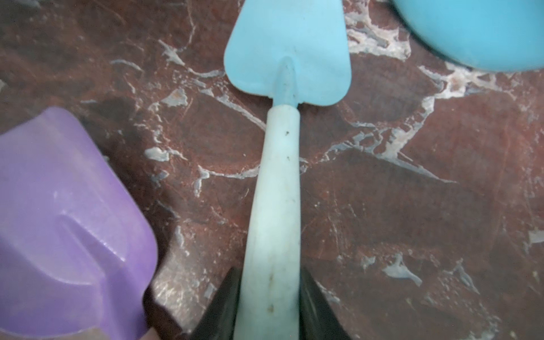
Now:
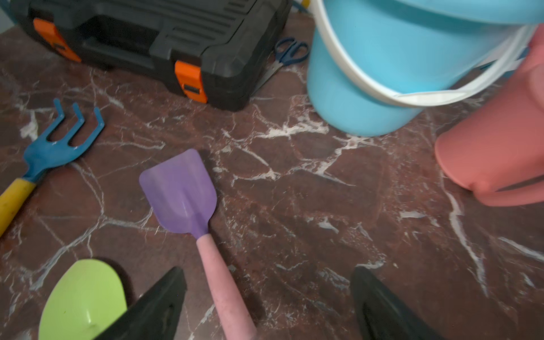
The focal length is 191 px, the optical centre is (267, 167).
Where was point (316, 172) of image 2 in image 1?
[383, 153]
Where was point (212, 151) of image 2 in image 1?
[141, 104]
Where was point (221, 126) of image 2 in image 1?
[158, 33]
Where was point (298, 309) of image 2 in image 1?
out of view
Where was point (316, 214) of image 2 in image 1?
[381, 249]
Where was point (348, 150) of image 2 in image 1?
[448, 100]
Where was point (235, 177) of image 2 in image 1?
[202, 172]
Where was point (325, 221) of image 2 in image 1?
[399, 263]
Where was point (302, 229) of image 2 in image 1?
[353, 284]
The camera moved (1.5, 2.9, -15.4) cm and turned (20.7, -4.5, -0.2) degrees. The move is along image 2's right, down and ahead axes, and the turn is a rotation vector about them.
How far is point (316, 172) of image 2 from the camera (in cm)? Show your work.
Match in image 1: (383, 153)
Lens distortion: small
Without the rotation = (383, 153) rotated by (-20.7, 4.5, 0.2) degrees = (410, 225)
Disparity in x = 410 - 316 = 94 px
Pixels from centre = 410 - 267 = 143 px
Depth = (focal length * move right - pixels from centre * move ahead) / disparity = (191 * 1.5 - 143 * (-15.4)) / 94 = (286.5 - (-2202.2)) / 94 = 2488.7 / 94 = 26.5 cm
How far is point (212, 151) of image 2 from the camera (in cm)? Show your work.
Match in image 1: (141, 104)
Lens distortion: small
Without the rotation = (141, 104) rotated by (-20.7, 4.5, 0.2) degrees = (167, 176)
Disparity in x = 167 - 212 = -45 px
Pixels from centre = 167 - 267 = -100 px
Depth = (focal length * move right - pixels from centre * move ahead) / disparity = (191 * 1.5 - (-100) * (-15.4)) / (-45) = (286.5 - 1540) / (-45) = -1253.5 / (-45) = 27.9 cm
